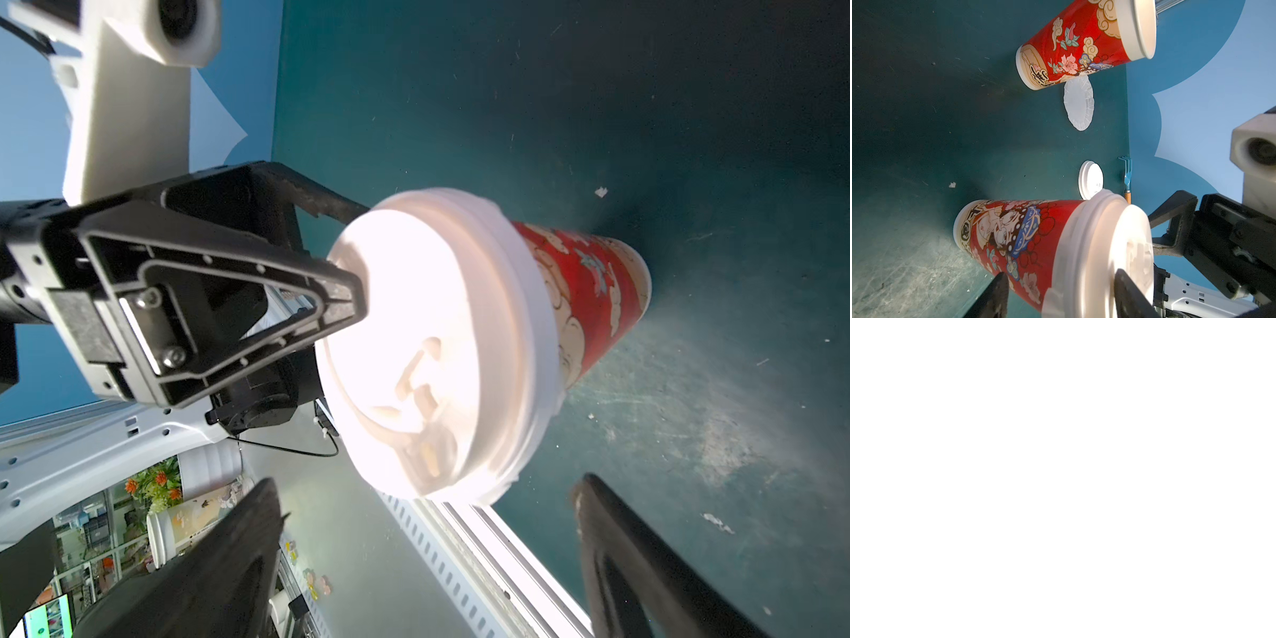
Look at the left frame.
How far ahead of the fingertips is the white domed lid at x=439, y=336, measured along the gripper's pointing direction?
1.9 cm.
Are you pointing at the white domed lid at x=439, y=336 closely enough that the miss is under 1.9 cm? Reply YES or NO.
NO.
